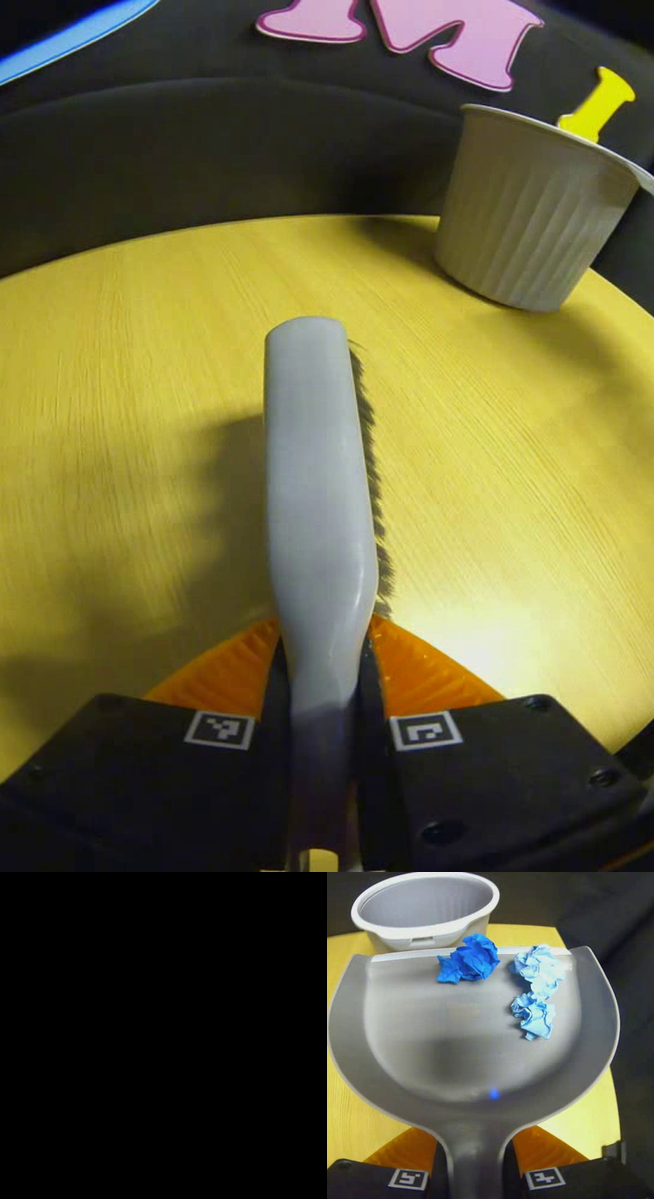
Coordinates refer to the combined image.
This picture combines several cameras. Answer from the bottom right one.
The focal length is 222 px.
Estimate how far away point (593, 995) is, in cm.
15.1
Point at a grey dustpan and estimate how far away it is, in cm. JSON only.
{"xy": [455, 1055], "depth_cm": 16.2}
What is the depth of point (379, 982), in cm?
18.1
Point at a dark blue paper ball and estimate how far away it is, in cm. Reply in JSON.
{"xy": [469, 960], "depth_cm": 16.4}
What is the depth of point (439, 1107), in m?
0.132
